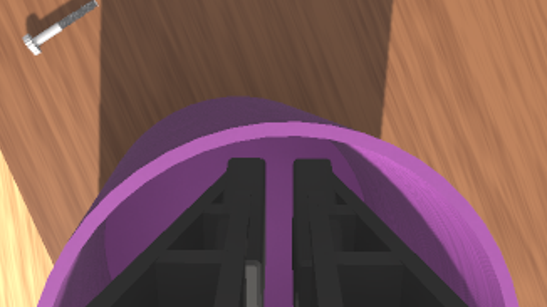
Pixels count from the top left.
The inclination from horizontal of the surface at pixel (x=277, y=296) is 0°.
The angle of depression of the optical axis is 79°.
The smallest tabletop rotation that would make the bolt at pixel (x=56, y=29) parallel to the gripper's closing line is 34°.
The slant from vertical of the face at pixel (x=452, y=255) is 0°.
